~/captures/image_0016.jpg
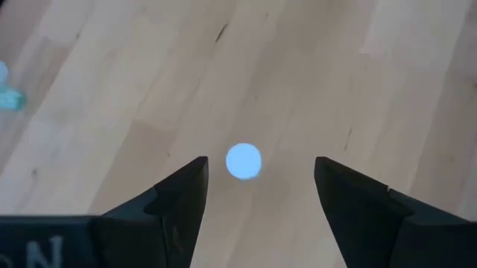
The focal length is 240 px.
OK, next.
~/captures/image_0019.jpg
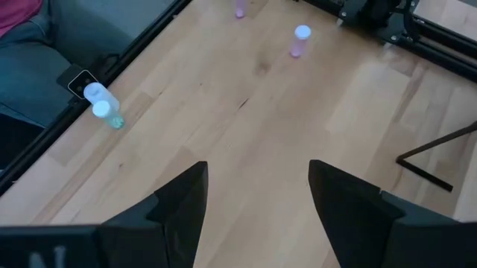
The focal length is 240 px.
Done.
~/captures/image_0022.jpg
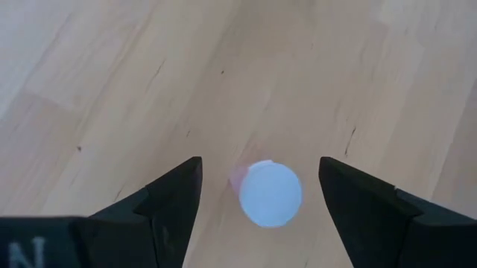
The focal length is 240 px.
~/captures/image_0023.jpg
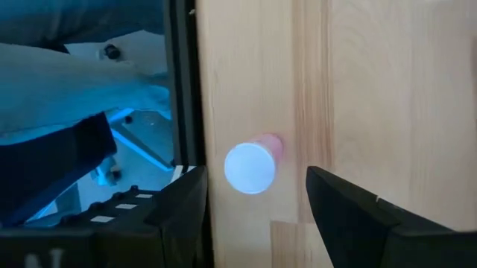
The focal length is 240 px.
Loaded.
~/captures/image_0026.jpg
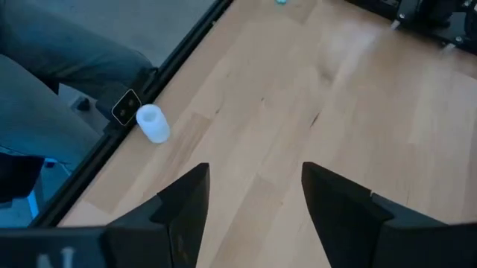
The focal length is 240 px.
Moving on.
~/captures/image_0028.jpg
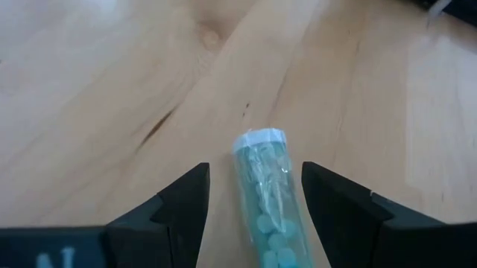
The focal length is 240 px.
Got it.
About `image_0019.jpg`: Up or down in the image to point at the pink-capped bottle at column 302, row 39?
up
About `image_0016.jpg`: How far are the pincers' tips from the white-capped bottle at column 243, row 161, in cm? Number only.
6.8
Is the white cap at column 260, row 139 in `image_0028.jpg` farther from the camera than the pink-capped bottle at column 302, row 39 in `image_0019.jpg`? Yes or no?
No.
